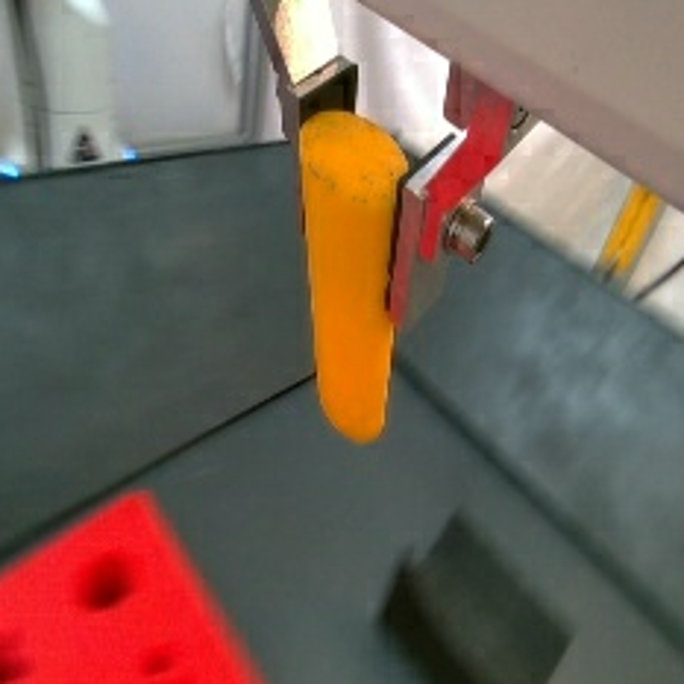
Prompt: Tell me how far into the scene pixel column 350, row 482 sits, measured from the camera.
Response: 0.469 m.

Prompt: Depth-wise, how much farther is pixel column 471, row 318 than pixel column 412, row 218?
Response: 0.472 m.

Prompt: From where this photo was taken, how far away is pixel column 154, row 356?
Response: 0.429 m.

